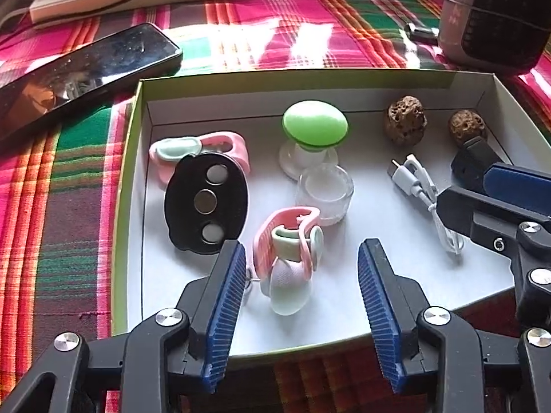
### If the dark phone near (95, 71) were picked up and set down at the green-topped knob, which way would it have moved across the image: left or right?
right

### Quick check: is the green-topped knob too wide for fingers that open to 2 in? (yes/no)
no

